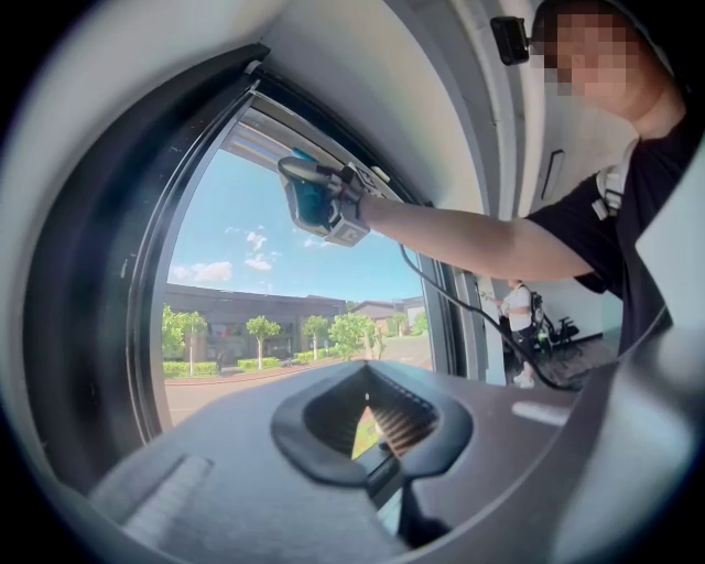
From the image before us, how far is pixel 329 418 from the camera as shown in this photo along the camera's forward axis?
0.069m

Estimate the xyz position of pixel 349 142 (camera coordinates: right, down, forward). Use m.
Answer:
(-0.020, -0.342, 0.348)

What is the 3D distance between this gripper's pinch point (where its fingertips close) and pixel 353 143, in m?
0.464

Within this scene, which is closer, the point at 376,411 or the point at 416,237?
the point at 376,411

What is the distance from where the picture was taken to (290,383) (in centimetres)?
7.4

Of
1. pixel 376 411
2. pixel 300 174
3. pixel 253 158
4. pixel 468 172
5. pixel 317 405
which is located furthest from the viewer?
pixel 468 172

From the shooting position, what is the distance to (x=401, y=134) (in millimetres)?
425

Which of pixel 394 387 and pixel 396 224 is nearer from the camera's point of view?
pixel 394 387

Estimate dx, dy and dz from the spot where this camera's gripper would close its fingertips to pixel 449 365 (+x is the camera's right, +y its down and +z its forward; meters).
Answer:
(0.366, 0.298, 0.472)

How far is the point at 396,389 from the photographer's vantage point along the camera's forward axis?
0.242ft

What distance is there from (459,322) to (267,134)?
908mm

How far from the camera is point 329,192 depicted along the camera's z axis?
247mm

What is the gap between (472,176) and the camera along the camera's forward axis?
57.5cm

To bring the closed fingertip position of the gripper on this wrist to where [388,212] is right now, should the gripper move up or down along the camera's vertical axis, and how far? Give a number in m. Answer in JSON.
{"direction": "up", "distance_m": 0.164}

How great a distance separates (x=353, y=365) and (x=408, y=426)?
4.7cm

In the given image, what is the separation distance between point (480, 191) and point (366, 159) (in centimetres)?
64.3

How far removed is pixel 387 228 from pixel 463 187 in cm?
67.6

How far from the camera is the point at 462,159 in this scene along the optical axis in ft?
1.619

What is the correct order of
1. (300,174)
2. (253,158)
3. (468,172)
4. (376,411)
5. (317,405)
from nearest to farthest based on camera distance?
(317,405) < (376,411) < (300,174) < (253,158) < (468,172)

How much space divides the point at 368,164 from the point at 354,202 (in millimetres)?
244

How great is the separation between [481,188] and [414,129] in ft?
1.583

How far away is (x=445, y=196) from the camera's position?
2.352ft

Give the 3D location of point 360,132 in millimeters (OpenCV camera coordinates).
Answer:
(9, -447, 411)

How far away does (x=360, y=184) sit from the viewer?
0.857 feet

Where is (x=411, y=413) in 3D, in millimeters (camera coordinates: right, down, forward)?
(25, 64, 64)

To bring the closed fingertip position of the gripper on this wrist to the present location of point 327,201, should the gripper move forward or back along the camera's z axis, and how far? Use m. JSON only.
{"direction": "forward", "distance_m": 0.145}

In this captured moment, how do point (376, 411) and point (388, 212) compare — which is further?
point (388, 212)
